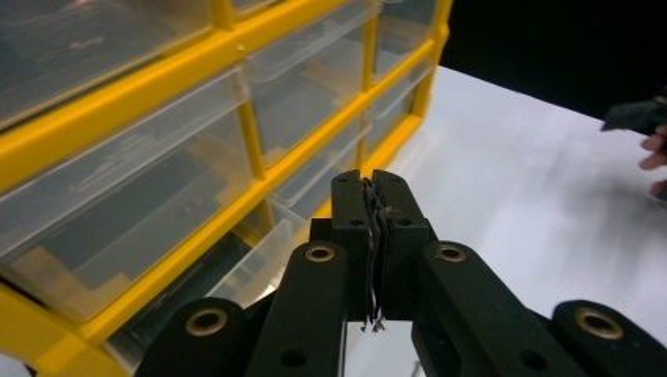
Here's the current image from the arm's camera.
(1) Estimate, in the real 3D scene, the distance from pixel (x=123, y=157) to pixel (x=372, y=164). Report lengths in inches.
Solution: 10.5 in
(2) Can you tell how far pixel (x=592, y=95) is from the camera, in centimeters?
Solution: 53.7 cm
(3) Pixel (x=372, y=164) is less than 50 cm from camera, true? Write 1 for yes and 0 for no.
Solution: 1
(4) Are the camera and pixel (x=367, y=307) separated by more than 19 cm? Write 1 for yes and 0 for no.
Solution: 0
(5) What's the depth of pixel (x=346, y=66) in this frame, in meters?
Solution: 0.242 m
